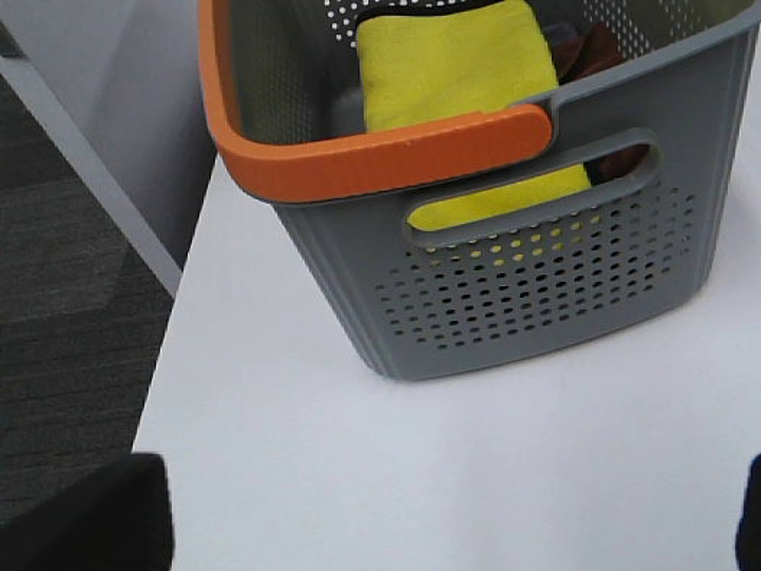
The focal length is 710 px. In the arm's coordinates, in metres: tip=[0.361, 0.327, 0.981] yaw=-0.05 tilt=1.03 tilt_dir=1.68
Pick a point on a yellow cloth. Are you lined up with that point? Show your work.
Yellow cloth: at (455, 65)
Spot straight below the gripper: below the image
Error right in the image: about -0.044 m
Error up in the image: about 0.394 m
Image right, in the arm's axes = (cos(yaw), sin(yaw)) = (cos(-0.05), sin(-0.05)) = (0.999, -0.050)
Image up, in the arm's axes = (-sin(yaw), cos(yaw)) = (0.050, 0.999)
Move = error right * image right + error up * image up = -0.044 * (0.999, -0.050) + 0.394 * (0.050, 0.999) = (-0.024, 0.396) m
Goal = tip + move = (0.361, 0.327) + (-0.024, 0.396) = (0.337, 0.723) m
Distance to move = sqrt((-0.024)^2 + 0.396^2) = 0.397 m
Lined up (within 0.02 m)? 0.397 >= 0.02, so no
